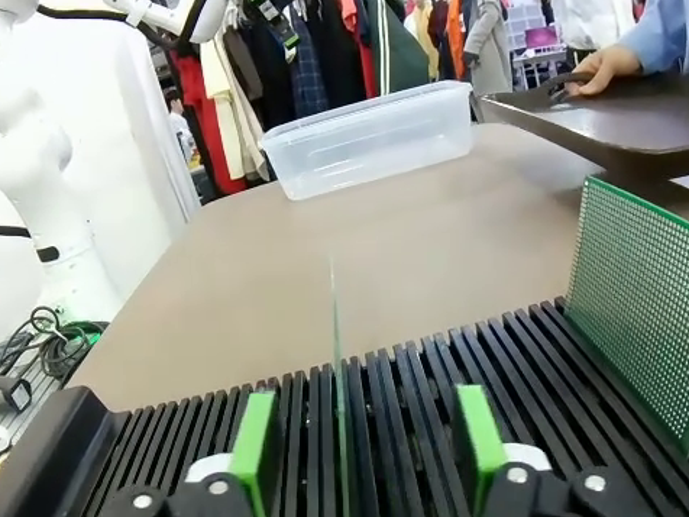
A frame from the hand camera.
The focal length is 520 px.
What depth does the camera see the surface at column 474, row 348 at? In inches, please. 10.1 in
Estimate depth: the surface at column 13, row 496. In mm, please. 189 mm
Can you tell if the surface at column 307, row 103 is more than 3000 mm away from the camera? no
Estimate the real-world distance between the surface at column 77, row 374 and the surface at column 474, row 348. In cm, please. 34.6 cm
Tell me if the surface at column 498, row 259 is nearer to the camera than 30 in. yes
